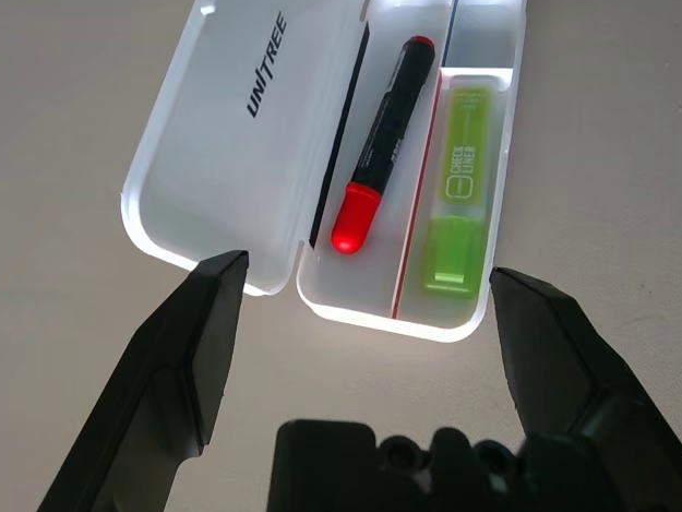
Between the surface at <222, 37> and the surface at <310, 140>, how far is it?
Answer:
3 inches
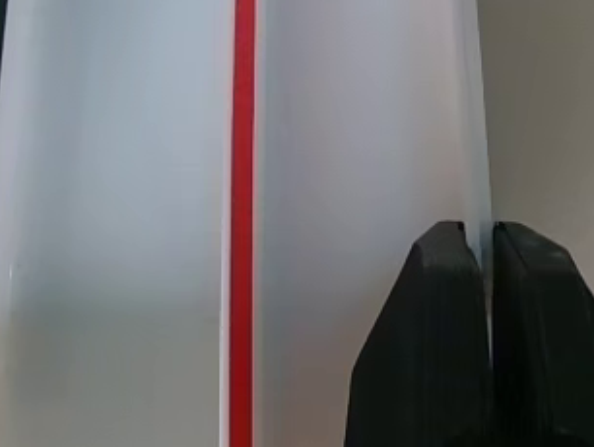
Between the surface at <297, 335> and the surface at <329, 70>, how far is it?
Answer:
2 inches
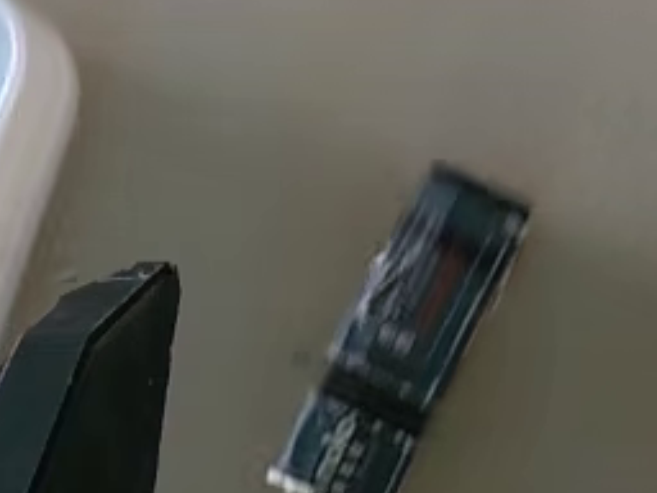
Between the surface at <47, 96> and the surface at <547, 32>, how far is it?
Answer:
3 inches
